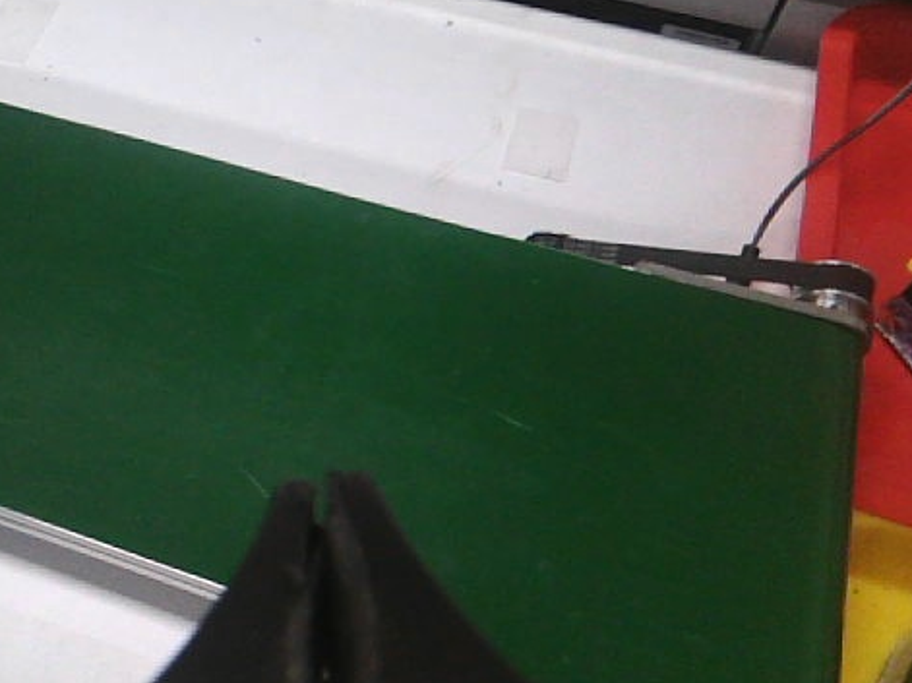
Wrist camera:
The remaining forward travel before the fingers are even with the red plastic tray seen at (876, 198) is 31.5 centimetres.
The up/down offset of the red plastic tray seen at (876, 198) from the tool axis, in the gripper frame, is 3.9 centimetres down.
